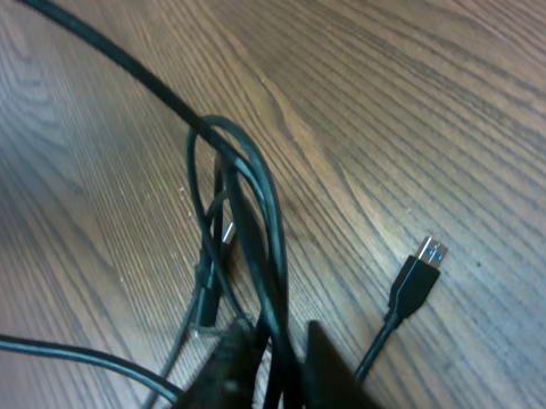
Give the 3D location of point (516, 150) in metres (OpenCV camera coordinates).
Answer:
(0.129, -0.029, 0.190)

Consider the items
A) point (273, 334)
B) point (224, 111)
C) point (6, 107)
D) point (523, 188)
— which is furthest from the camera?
point (6, 107)

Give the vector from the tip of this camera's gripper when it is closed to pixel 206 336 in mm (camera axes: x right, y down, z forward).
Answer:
(-42, 44, 124)

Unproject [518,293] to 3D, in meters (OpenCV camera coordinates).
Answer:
(0.117, 0.043, 0.171)

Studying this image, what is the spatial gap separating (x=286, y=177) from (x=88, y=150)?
173 millimetres

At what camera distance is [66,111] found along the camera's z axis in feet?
1.064

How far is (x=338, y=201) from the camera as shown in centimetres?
21.6

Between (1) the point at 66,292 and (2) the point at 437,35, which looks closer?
(2) the point at 437,35

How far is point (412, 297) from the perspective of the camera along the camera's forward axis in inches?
7.25

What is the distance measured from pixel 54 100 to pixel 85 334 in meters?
0.212

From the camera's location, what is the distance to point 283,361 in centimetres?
8.2

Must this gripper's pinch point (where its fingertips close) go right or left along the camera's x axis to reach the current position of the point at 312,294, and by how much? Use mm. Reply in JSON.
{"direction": "right", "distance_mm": 19}

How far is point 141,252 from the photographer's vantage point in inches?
9.96

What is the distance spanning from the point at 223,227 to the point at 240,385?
0.176 m

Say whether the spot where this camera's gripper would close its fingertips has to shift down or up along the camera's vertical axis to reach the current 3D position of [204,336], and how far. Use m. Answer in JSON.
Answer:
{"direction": "down", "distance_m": 0.044}

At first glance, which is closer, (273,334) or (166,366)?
(273,334)

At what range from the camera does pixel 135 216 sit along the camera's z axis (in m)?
0.264

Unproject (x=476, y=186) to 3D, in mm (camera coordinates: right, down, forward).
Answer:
(108, -9, 192)

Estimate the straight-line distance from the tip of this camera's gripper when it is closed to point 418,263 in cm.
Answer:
11.5

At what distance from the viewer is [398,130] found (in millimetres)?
216

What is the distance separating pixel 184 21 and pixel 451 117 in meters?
0.227

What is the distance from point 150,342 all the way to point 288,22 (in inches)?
9.44

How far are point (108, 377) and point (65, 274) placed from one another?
83mm

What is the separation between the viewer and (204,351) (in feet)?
0.713

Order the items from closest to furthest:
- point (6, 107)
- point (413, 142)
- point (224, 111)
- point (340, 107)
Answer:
point (413, 142) < point (340, 107) < point (224, 111) < point (6, 107)

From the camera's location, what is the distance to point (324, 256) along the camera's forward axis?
0.209 m

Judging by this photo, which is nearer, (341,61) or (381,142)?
(381,142)
